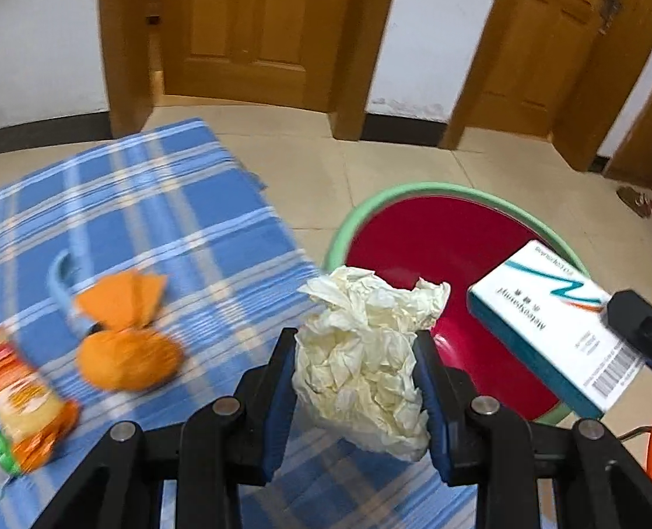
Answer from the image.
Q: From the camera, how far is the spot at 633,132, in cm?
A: Roughly 131.8 cm.
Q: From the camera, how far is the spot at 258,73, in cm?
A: Roughly 131.0 cm.
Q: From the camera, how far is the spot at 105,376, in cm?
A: Roughly 14.7 cm.
